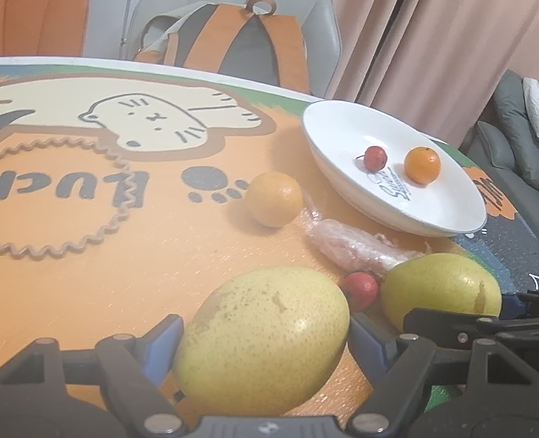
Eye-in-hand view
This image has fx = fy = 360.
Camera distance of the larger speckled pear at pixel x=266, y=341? Roughly 12.0 cm.
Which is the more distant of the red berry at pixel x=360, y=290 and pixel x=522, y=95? Pixel x=522, y=95.
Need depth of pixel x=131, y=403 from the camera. Roughly 6.2 cm.
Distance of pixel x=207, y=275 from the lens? Roughly 20.7 cm.
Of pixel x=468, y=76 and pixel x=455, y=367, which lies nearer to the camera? Pixel x=455, y=367.
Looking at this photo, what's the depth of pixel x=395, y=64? Roughly 152.9 cm.
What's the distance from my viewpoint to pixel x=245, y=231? Roughly 24.5 cm.
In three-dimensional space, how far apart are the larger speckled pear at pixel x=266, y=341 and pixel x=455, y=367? Roughly 6.5 cm.
